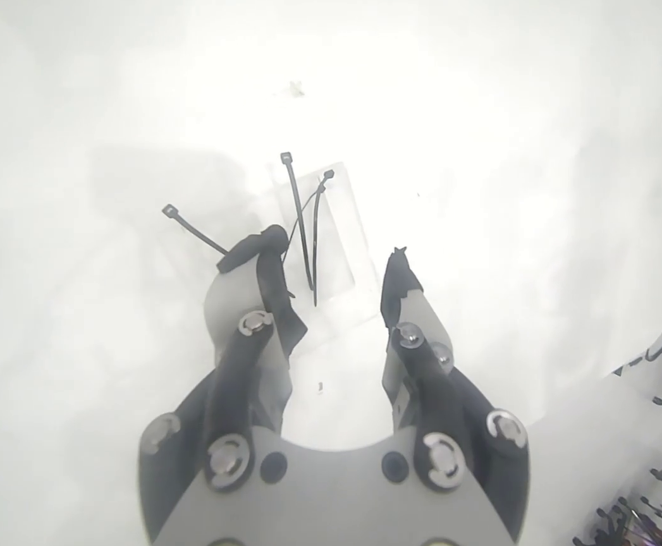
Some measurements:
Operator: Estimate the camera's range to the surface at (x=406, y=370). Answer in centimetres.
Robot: Somewhere near 8.0 cm.
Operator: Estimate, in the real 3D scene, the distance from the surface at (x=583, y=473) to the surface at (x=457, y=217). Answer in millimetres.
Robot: Best guess: 3086 mm.
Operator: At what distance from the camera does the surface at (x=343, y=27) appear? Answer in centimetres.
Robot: Maybe 15.7 cm.
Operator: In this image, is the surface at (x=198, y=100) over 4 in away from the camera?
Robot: Yes
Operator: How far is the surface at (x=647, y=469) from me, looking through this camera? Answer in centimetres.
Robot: 256.7 cm, roughly.
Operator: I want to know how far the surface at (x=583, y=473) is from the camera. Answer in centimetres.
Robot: Around 212.5 cm.
